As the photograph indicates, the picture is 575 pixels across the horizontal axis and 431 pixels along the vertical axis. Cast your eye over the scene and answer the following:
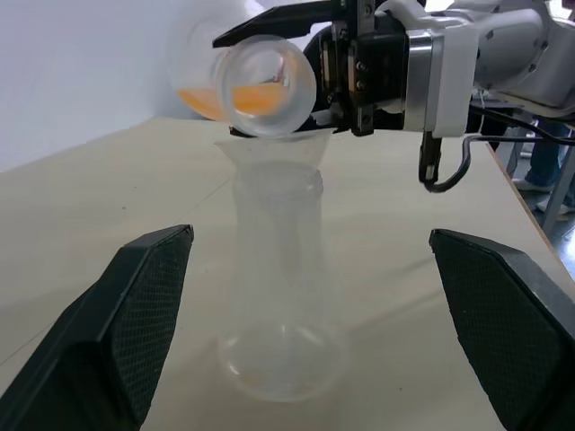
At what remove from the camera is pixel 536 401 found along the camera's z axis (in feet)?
0.20

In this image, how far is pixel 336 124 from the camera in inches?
8.14

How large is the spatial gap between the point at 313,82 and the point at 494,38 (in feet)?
0.38

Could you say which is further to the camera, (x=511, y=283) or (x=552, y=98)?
(x=552, y=98)

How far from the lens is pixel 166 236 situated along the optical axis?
85mm

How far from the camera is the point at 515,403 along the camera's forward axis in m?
0.07

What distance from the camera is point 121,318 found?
0.198 ft

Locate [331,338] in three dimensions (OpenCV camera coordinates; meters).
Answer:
(0.031, 0.085, 0.246)

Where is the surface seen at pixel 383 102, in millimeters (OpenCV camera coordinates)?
(49, -58, 181)

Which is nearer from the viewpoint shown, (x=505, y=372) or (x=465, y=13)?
(x=505, y=372)

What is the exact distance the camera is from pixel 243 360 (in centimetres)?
22.7

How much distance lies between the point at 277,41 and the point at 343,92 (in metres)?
0.04

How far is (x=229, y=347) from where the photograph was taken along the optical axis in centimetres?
23.7

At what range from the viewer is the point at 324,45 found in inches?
7.41

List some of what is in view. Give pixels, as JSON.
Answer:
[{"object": "clear funnel", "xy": [270, 154]}, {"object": "bottle", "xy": [278, 270]}]

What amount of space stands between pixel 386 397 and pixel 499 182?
420 mm

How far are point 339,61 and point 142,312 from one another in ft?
0.54
